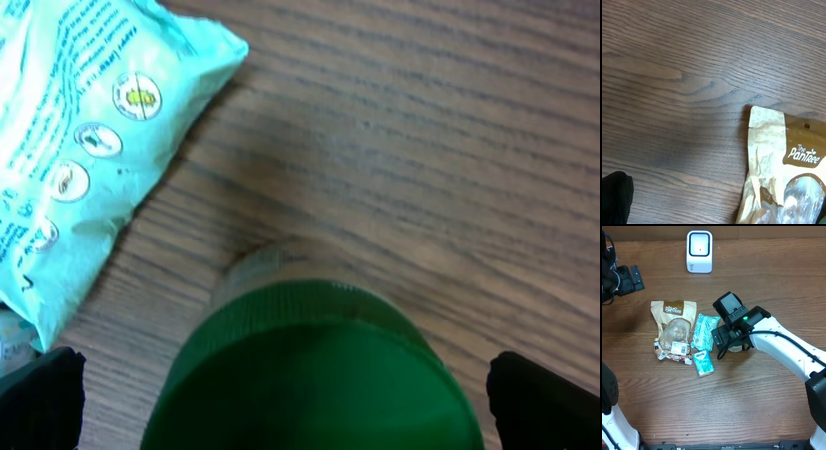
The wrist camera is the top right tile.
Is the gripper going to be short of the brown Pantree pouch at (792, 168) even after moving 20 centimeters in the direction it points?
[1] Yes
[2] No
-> 2
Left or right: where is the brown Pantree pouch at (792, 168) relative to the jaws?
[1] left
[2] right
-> 2
